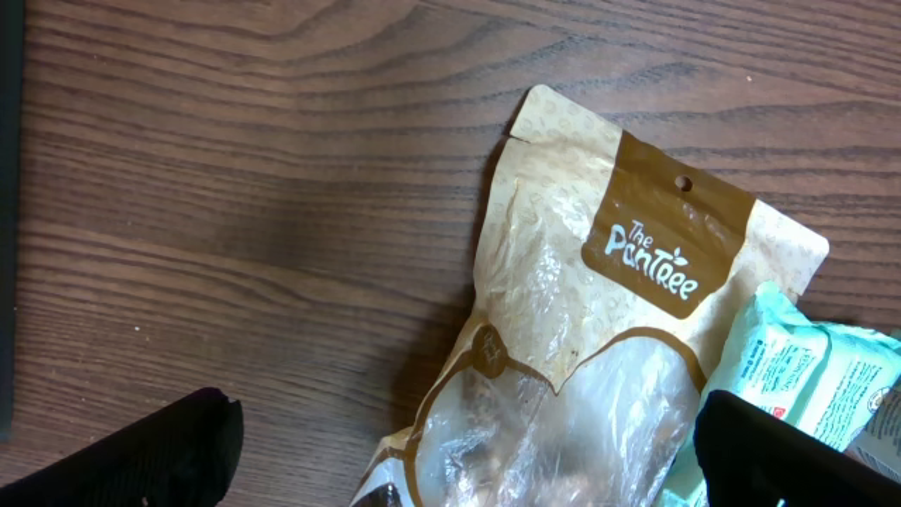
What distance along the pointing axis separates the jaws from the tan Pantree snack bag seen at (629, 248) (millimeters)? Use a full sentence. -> Ignoring sideways offset, the tan Pantree snack bag is ahead of the fingertips along the gripper's pointing direction by 94 mm.
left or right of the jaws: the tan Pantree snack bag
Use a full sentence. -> The tan Pantree snack bag is positioned to the gripper's right.
